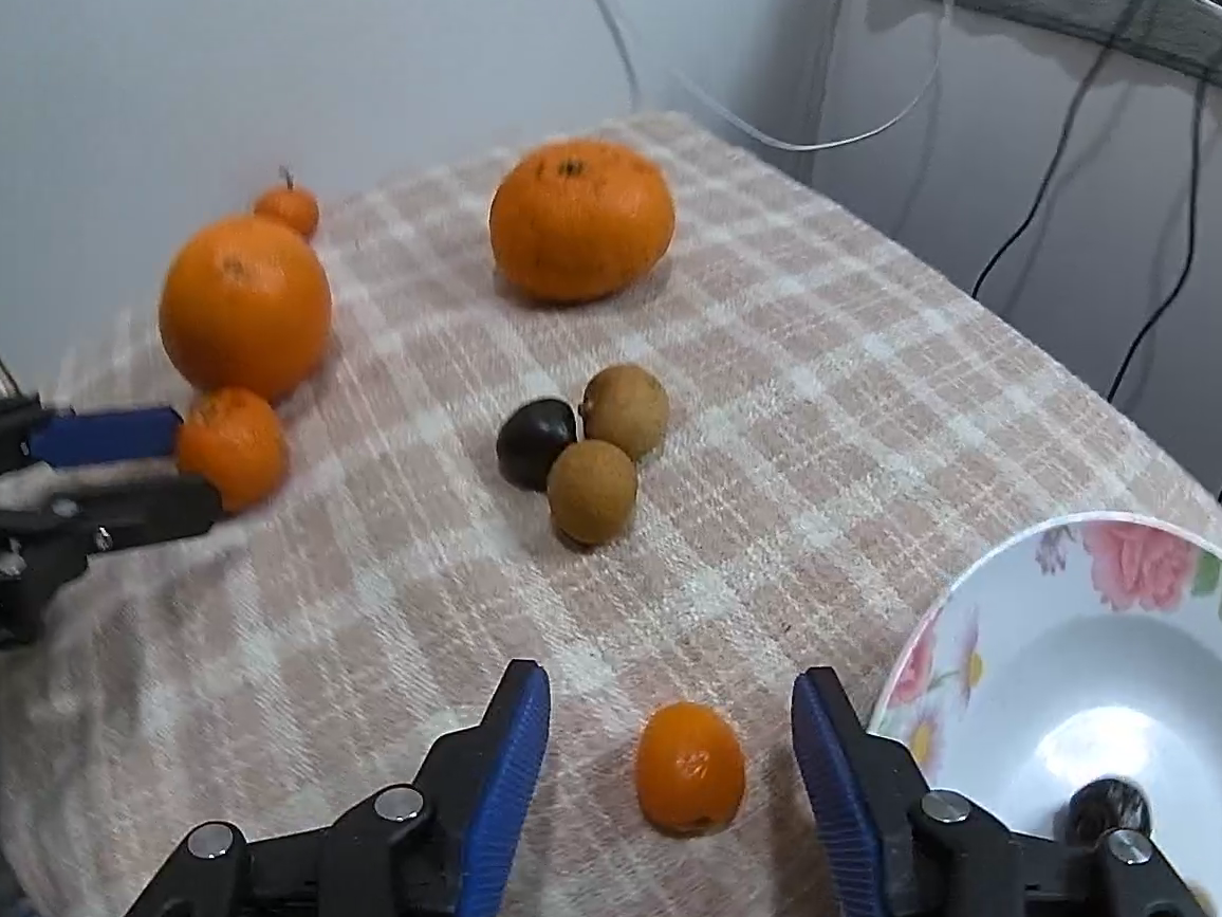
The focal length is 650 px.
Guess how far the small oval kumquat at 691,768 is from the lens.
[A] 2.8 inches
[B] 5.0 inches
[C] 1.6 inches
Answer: B
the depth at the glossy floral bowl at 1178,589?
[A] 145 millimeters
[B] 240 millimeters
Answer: A
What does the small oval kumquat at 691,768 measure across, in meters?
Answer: 0.024 meters
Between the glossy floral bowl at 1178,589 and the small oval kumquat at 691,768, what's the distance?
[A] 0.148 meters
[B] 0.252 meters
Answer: A
